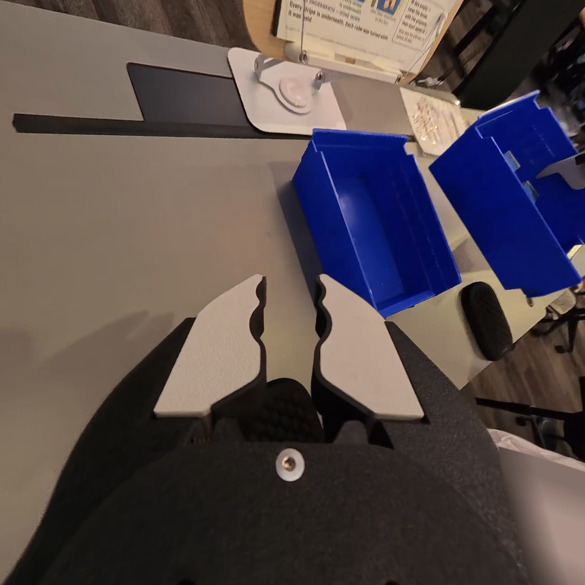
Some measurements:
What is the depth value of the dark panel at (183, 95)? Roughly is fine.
roughly 38 cm

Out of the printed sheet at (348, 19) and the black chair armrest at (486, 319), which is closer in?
the printed sheet

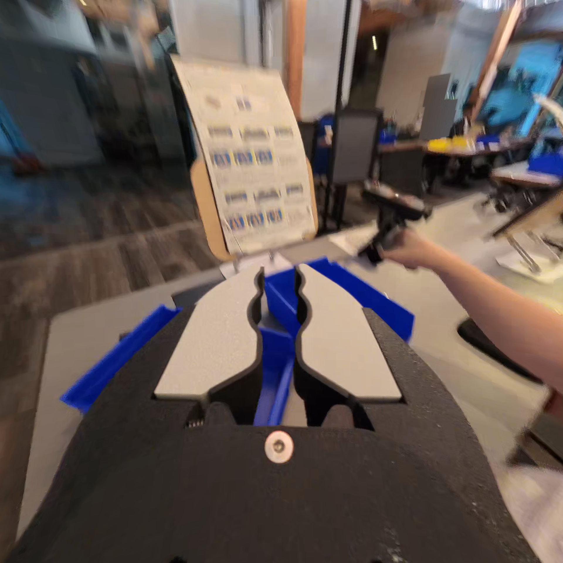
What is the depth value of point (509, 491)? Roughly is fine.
roughly 33 cm

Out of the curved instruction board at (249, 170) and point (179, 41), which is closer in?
the curved instruction board at (249, 170)

